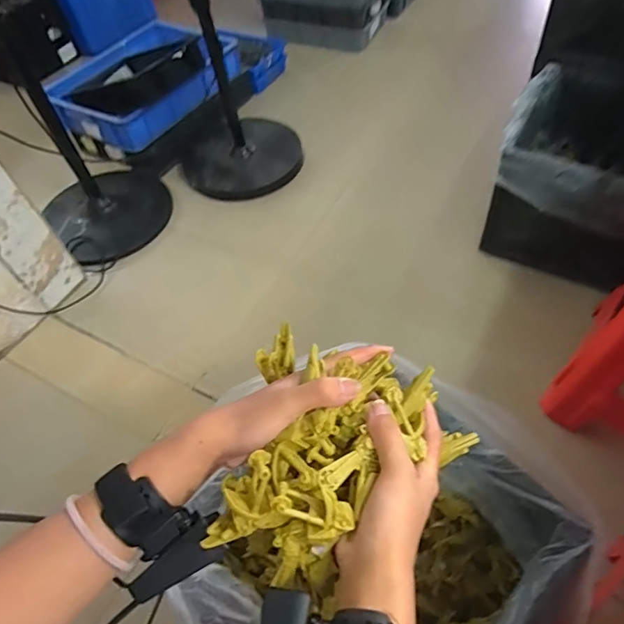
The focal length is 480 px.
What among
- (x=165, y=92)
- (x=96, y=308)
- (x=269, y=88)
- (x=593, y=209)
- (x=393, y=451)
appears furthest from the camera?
(x=269, y=88)

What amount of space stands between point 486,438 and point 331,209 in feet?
3.127

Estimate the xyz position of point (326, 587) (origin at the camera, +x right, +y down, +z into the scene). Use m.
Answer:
(0.011, 0.197, 0.351)

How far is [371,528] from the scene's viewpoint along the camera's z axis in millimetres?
322

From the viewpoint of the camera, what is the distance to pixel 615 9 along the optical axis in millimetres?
1150

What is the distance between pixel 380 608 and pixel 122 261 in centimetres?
135.5

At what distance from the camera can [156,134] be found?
167.8 centimetres

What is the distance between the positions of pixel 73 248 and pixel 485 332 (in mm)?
1200

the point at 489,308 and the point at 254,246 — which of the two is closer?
the point at 489,308

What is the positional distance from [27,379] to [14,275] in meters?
0.267

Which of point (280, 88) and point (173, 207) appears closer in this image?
point (173, 207)

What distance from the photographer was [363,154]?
170.6cm

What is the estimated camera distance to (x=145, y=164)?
1662 millimetres

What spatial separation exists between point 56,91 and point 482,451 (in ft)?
5.619

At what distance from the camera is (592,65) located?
4.124 feet

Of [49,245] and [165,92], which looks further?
[165,92]

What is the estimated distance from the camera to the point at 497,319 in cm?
120.3

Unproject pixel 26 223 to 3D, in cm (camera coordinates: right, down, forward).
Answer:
(-71.0, -22.1, 123.6)

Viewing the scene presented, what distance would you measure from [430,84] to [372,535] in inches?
76.86

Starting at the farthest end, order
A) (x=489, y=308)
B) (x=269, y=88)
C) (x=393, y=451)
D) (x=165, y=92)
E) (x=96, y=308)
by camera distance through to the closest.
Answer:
(x=269, y=88), (x=165, y=92), (x=96, y=308), (x=489, y=308), (x=393, y=451)

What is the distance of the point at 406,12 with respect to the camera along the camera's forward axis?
222.1 cm

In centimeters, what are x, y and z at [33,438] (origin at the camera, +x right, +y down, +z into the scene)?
(-68.7, 31.2, 124.1)

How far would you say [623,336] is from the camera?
81.9 cm
